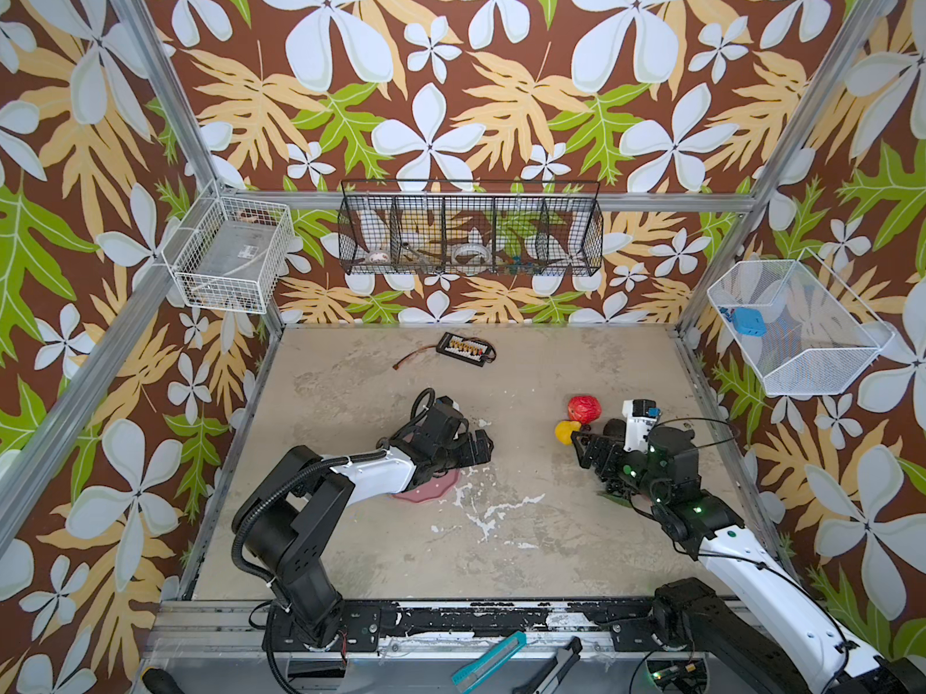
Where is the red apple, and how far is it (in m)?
(586, 409), 0.981 m
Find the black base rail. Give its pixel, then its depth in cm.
(493, 624), 76.7 cm
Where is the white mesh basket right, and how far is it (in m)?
(818, 335), 0.794 m
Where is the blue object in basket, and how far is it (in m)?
(747, 321), 0.872 m
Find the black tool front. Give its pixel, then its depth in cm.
(564, 659), 72.1 cm
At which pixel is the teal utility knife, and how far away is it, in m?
(478, 669), 0.712 m
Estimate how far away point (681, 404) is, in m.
1.070
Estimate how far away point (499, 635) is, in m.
0.751
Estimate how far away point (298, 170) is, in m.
0.907
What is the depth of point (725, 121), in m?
0.831
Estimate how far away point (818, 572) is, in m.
0.801
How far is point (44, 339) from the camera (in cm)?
55.2
